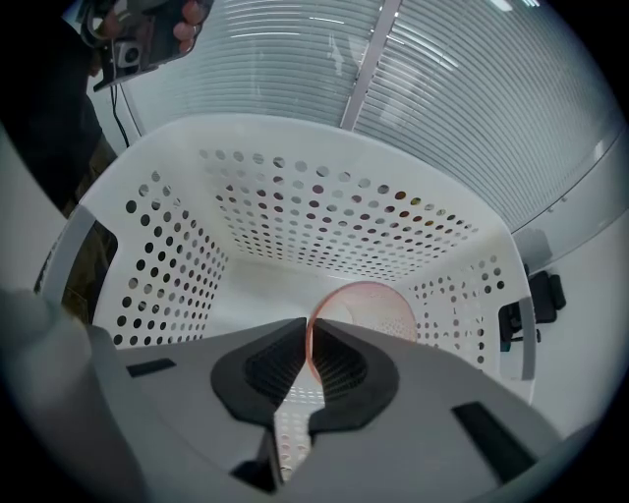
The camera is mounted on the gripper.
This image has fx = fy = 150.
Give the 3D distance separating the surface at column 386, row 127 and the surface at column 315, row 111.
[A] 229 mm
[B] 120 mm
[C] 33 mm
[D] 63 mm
[A] 229 mm

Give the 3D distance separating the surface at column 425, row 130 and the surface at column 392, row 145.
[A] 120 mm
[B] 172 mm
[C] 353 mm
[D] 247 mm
[A] 120 mm

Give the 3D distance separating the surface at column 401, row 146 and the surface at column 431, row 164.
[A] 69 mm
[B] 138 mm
[B] 138 mm

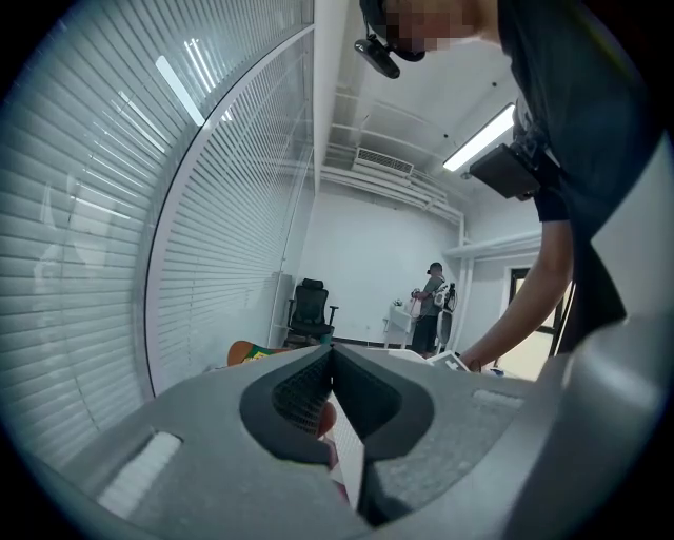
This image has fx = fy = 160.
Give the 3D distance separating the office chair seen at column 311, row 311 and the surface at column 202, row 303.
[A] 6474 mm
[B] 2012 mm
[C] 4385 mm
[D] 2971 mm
[B] 2012 mm

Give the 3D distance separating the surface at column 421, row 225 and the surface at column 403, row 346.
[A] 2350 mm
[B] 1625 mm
[A] 2350 mm

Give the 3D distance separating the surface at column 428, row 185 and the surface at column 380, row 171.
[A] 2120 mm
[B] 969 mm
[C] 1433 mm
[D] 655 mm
[B] 969 mm

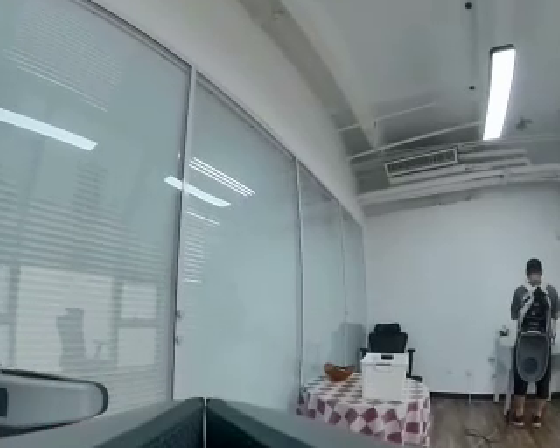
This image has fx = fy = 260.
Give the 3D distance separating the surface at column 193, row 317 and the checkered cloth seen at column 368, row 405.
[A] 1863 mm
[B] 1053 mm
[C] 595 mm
[B] 1053 mm

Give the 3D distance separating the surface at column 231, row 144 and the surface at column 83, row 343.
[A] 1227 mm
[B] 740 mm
[A] 1227 mm

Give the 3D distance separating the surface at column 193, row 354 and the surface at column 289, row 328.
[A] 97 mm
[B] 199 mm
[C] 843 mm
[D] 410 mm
[C] 843 mm

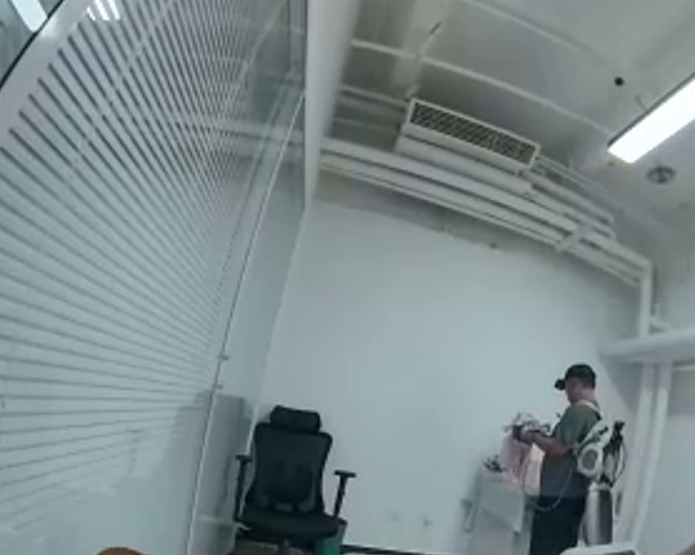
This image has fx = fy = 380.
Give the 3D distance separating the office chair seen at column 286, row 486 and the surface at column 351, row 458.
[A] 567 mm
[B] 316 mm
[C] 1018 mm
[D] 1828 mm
[A] 567 mm

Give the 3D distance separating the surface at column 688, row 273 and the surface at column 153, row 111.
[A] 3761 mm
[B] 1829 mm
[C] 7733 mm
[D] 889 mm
[A] 3761 mm

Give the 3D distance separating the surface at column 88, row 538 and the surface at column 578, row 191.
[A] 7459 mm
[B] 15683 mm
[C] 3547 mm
[C] 3547 mm

